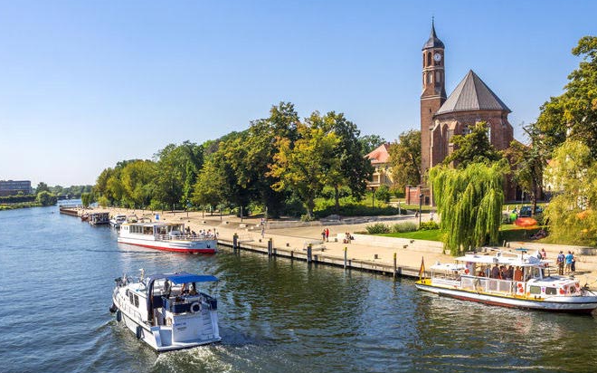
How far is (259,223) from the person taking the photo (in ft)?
248

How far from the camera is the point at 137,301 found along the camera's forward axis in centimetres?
2695

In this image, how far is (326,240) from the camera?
56.2 meters

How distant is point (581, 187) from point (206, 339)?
28.2 meters

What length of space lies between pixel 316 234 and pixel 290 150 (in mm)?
16474

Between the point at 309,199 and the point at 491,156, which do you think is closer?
the point at 491,156

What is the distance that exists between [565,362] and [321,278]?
20838 millimetres

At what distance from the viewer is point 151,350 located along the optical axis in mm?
24455

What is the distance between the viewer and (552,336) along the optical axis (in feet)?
81.5

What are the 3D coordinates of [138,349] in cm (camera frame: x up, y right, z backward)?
(-788, -774, -2490)

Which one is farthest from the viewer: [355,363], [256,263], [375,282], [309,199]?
[309,199]

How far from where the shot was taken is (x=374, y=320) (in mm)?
27918

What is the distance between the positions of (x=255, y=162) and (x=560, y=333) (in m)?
58.2

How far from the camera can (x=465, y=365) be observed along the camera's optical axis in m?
21.5

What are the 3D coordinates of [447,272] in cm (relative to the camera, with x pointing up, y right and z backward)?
(-592, 1030, -3518)

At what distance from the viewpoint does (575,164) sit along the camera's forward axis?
37.2 metres

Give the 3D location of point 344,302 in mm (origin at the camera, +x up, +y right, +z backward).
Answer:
(-7281, 2864, -31952)

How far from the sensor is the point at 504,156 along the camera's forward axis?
52990 mm

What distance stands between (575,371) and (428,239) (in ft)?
88.8

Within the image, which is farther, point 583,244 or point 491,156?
point 491,156

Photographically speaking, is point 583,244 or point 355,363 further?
point 583,244

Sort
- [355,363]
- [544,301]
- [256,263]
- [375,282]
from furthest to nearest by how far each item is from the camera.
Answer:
[256,263]
[375,282]
[544,301]
[355,363]

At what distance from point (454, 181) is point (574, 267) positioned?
35.7ft
